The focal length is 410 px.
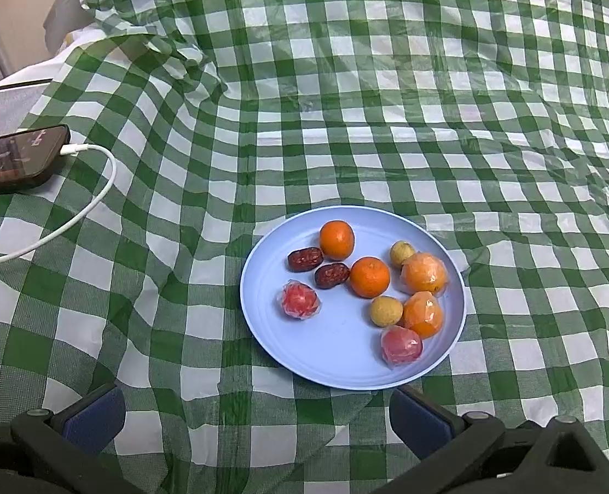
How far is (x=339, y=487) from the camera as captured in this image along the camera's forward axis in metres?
0.25

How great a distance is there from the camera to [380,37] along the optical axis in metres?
0.56

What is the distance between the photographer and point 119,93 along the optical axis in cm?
38.3

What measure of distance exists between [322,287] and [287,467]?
164 millimetres

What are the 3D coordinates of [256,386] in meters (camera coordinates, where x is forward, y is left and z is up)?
(0.295, 0.035, -0.105)

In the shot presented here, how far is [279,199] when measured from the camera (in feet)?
1.50

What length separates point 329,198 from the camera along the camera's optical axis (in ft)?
1.49

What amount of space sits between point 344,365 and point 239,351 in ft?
0.28

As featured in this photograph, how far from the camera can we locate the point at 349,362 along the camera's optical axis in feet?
1.04

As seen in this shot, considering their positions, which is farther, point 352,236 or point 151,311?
point 352,236

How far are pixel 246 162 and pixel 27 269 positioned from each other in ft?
1.05

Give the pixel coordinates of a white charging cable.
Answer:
[16, 254]

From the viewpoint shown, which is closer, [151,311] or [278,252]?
[151,311]

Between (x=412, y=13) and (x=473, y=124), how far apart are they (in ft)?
0.64

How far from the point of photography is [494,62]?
56.6 centimetres

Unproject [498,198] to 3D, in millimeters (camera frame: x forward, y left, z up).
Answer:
(456, -238, 64)

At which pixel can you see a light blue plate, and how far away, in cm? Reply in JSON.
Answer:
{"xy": [326, 357], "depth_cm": 31.9}

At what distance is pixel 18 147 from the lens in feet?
0.87

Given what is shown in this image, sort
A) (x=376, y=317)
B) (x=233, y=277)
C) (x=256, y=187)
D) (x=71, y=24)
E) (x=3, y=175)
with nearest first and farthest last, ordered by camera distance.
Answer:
(x=3, y=175) → (x=376, y=317) → (x=233, y=277) → (x=256, y=187) → (x=71, y=24)
